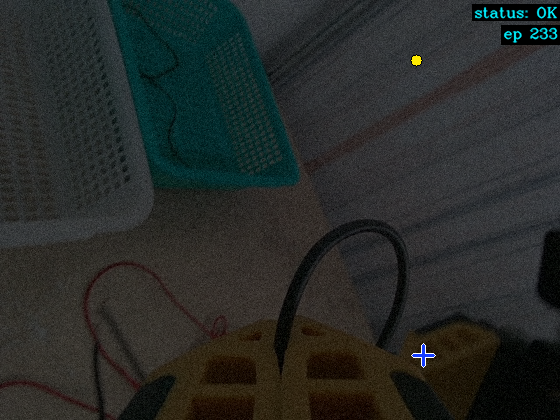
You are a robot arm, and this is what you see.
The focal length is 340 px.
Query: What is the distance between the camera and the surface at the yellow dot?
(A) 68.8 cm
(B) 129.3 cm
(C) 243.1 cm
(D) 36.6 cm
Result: A
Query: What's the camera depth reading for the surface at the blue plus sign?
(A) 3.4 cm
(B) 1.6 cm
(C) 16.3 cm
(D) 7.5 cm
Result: C
